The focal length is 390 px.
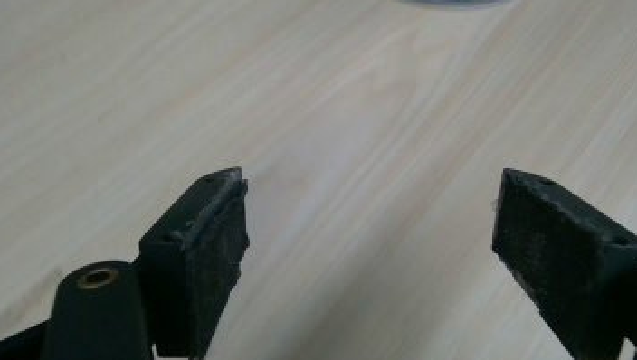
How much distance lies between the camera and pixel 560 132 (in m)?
0.192

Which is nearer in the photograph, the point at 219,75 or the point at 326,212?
the point at 326,212

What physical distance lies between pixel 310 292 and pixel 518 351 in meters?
0.086

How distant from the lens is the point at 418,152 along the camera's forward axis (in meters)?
0.192

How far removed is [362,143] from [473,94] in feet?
0.218

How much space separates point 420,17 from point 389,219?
0.427 ft

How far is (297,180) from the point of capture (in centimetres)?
18.9

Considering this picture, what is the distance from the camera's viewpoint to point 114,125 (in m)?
0.208

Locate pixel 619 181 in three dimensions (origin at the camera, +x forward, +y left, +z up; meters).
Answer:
(0.179, -0.143, -0.001)

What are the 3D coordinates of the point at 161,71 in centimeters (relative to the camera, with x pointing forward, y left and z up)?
(22.2, 8.7, 6.1)

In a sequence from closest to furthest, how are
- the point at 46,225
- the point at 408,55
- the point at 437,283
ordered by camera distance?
the point at 437,283
the point at 46,225
the point at 408,55

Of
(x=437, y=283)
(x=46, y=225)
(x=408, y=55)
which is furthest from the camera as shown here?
(x=408, y=55)

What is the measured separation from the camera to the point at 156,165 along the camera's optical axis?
7.75 inches

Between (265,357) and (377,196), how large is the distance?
0.273 feet

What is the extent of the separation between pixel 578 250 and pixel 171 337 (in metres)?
0.077

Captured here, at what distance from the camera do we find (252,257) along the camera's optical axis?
0.573ft

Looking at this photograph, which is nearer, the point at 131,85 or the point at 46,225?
the point at 46,225

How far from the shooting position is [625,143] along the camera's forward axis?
18.7cm

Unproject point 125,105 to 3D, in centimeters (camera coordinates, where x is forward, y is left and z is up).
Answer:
(21.3, 10.3, 4.0)

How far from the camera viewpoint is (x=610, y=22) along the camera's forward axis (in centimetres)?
22.1

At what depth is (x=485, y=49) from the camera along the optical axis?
0.217m

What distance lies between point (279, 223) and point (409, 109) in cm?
8.9

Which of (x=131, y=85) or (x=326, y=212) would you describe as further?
(x=131, y=85)
